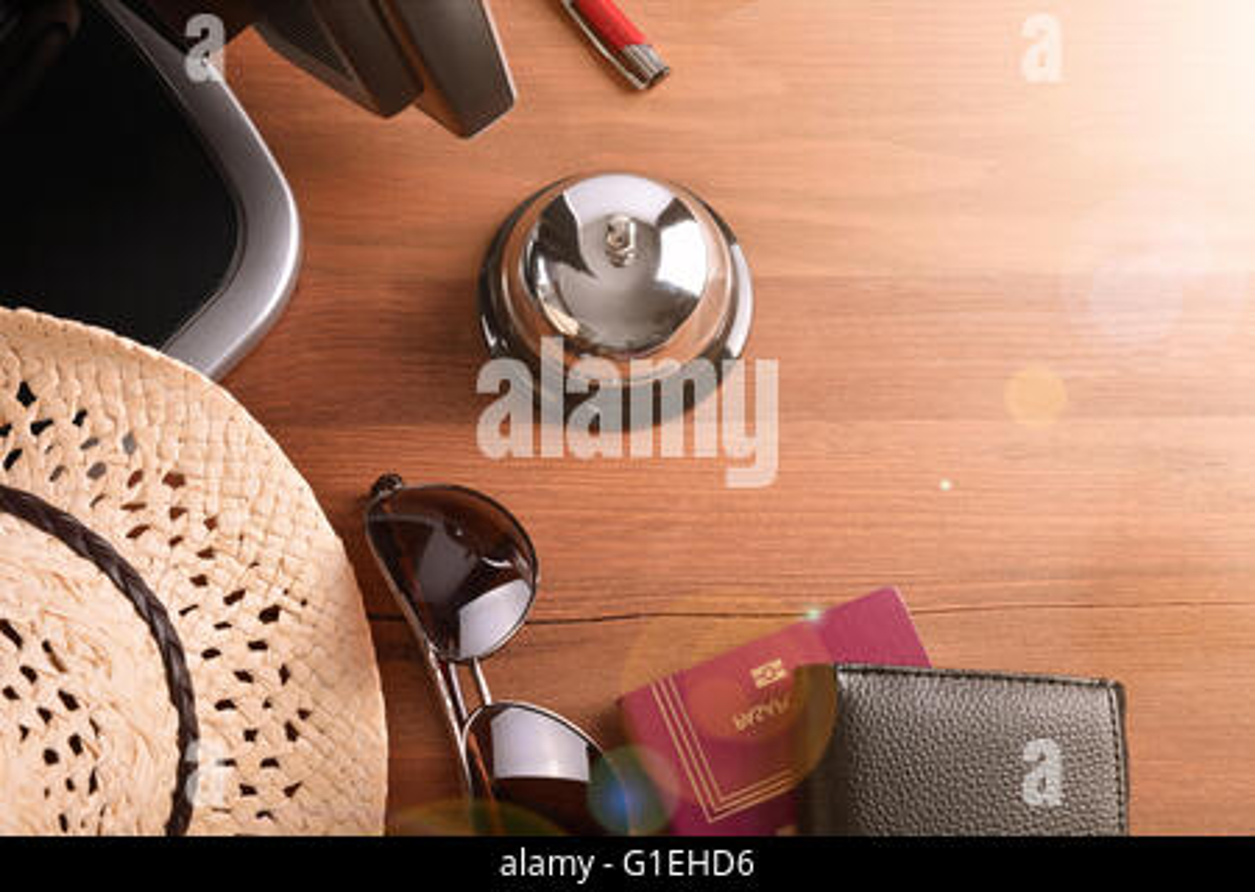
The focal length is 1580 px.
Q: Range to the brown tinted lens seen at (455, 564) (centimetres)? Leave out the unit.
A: 46.9
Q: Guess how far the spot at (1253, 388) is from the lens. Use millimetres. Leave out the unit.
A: 510
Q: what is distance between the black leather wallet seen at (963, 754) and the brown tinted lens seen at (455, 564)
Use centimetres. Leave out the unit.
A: 15.7
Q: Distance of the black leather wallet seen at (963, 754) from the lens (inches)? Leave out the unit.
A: 17.8
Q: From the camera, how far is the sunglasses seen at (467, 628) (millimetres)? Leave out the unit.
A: 468
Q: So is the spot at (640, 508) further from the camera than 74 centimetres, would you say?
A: No.
